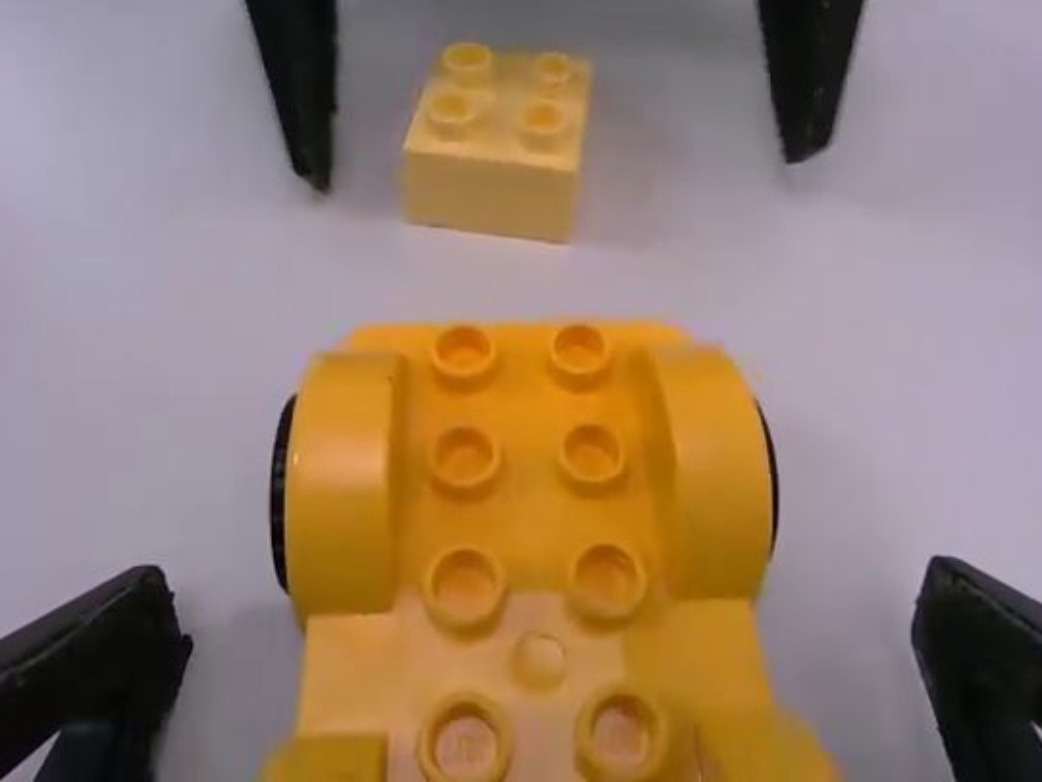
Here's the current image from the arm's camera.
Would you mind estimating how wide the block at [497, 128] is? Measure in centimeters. 3.2
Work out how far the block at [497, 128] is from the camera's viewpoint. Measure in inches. 5.5
